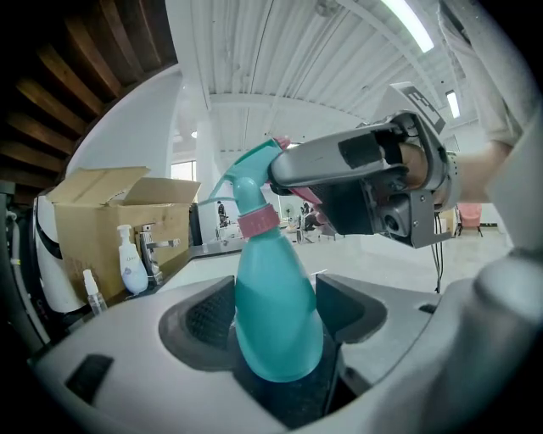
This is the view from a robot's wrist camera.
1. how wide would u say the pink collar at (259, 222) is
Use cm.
1.9
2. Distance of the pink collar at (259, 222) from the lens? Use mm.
102
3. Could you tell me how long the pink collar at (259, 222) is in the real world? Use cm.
3.3
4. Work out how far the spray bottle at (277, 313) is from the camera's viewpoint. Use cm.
8.5
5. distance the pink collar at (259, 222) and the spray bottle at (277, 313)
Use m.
0.074
